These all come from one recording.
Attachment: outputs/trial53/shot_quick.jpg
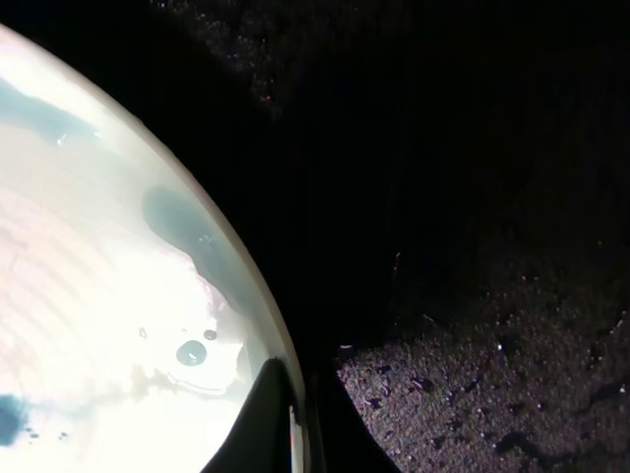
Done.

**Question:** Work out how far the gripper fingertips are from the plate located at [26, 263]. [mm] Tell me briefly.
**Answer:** 66 mm, roughly.

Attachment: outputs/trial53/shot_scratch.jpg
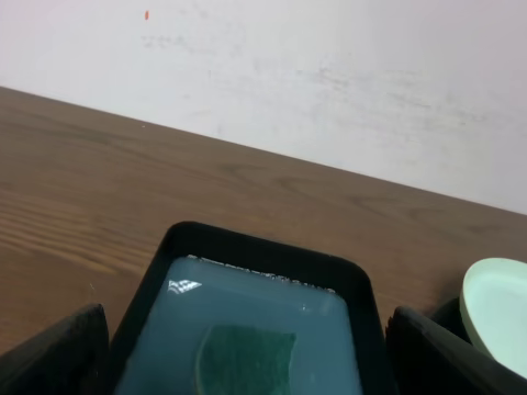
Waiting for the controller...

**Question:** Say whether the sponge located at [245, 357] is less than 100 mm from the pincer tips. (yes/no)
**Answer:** no

